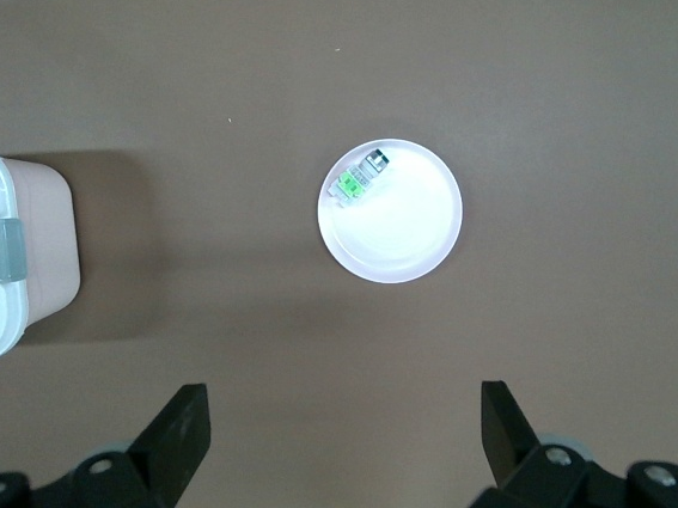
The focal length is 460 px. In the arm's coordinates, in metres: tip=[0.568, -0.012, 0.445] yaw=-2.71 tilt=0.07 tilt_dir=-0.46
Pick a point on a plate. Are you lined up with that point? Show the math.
Plate: at (390, 238)
Where the gripper would land: (378, 246)
Gap right in the image: about 0.016 m
Gap up in the image: about 0.010 m
Image right, in the arm's axes = (cos(yaw), sin(yaw)) = (cos(-2.71), sin(-2.71)) = (-0.908, -0.418)
Image up, in the arm's axes = (-sin(yaw), cos(yaw)) = (0.418, -0.908)
Move = gap right * image right + gap up * image up = 0.016 * (-0.908, -0.418) + 0.010 * (0.418, -0.908) = (-0.010, -0.016) m
Goal = tip + move = (0.568, -0.012) + (-0.010, -0.016) = (0.558, -0.028) m
Distance to move = sqrt((-0.010)^2 + (-0.016)^2) = 0.019 m
Lined up (within 0.02 m)? 0.019 < 0.02, so yes
